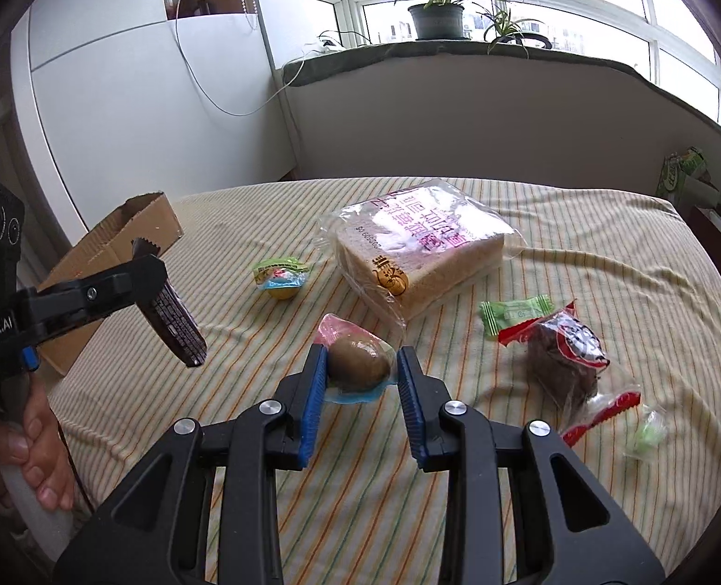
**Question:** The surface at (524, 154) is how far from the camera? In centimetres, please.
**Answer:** Around 54.7cm.

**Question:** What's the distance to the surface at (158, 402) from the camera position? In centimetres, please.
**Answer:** It's 14.5cm away.

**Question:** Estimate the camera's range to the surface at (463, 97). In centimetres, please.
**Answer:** It's 50.9cm away.

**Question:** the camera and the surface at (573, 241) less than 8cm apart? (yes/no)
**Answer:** No

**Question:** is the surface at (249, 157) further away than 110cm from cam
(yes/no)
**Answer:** No

